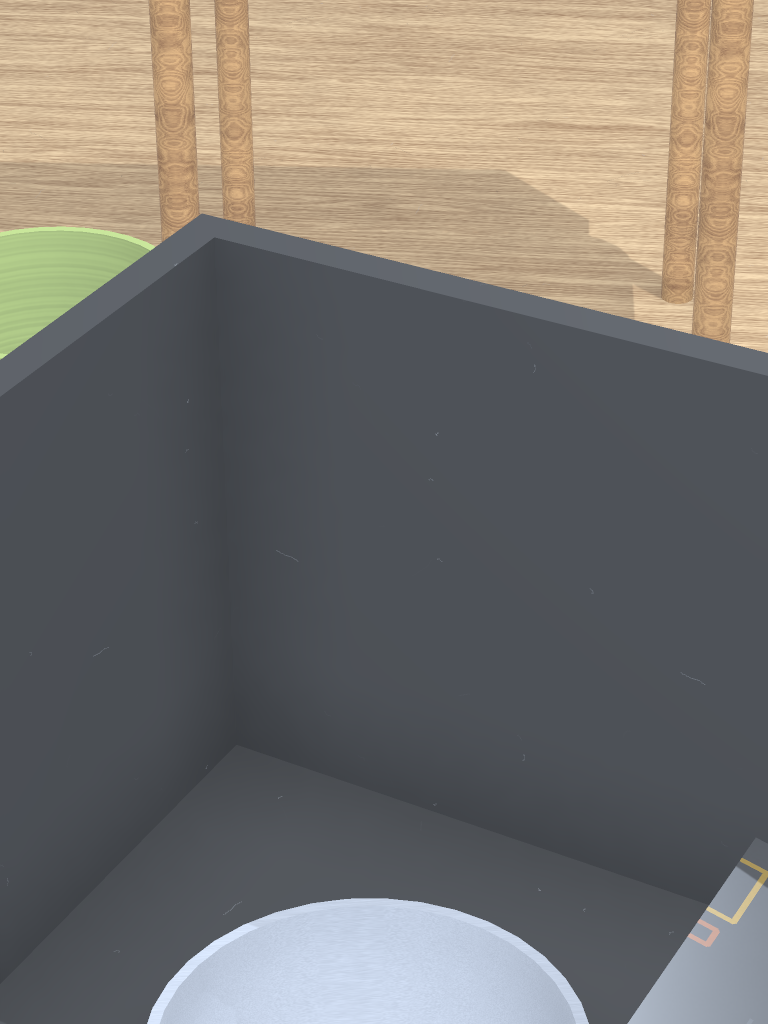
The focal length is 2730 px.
- Depth estimate for the spot at pixel (x=251, y=403), please.
1) 36.7 cm
2) 74.1 cm
3) 302.2 cm
4) 149.6 cm
- 2) 74.1 cm
- Please verify whether the lens is less than 40 cm from the spot at pixel (x=581, y=862).
1) Yes
2) No
- 2) No
- Can you tell me which is farther away, the spot at pixel (x=1, y=188) or the spot at pixel (x=656, y=615)?
1) the spot at pixel (x=656, y=615)
2) the spot at pixel (x=1, y=188)
- 2) the spot at pixel (x=1, y=188)
- Estimate the camera's range to the spot at pixel (x=385, y=471).
1) 136.2 cm
2) 72.9 cm
- 2) 72.9 cm
